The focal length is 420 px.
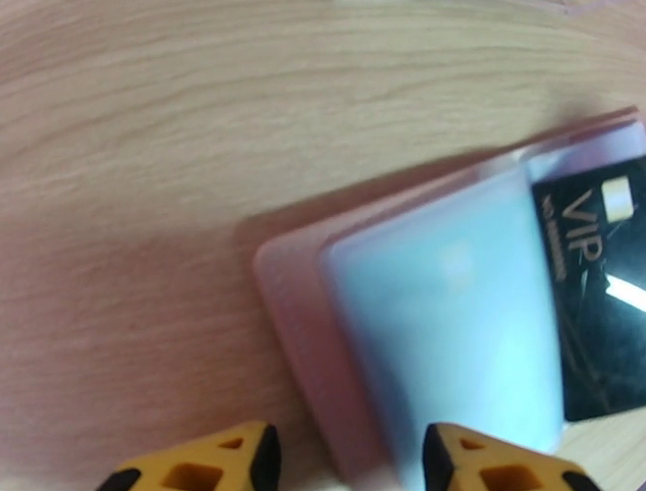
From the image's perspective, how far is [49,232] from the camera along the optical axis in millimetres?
77

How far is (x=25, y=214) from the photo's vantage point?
7.5cm

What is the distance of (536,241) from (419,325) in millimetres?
43

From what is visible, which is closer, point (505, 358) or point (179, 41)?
point (179, 41)

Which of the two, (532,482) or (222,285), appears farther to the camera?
(222,285)

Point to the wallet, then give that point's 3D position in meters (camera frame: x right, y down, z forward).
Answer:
(288, 324), at (-0.008, 0.018, 0.094)

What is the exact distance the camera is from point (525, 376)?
0.109 meters

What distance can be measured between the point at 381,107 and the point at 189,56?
47 millimetres

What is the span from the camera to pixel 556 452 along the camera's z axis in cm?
12.7

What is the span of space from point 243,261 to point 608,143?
4.97 inches

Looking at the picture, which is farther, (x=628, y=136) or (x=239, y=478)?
(x=628, y=136)

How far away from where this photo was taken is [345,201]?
3.72 inches

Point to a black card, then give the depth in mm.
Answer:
[616, 295], 99 mm

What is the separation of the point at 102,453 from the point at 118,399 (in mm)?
19

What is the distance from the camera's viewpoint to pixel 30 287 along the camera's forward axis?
0.077 metres

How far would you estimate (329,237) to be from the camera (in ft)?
0.310

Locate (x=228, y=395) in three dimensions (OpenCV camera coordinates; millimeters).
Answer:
(-23, 35, 92)

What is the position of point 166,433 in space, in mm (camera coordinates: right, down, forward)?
(-39, 46, 88)

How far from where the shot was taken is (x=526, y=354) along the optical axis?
10.8cm
